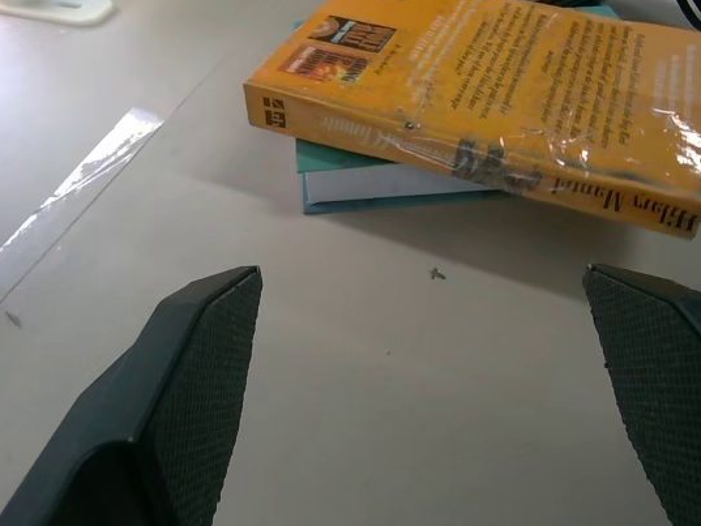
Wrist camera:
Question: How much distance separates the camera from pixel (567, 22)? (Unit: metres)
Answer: 0.299 metres

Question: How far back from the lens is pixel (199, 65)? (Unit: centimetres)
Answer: 38.1 centimetres

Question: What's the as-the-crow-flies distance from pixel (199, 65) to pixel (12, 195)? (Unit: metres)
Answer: 0.155 metres

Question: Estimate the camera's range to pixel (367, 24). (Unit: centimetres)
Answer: 30.3 centimetres

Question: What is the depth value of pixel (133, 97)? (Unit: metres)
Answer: 0.362 metres

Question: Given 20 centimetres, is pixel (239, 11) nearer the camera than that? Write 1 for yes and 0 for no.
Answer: 0

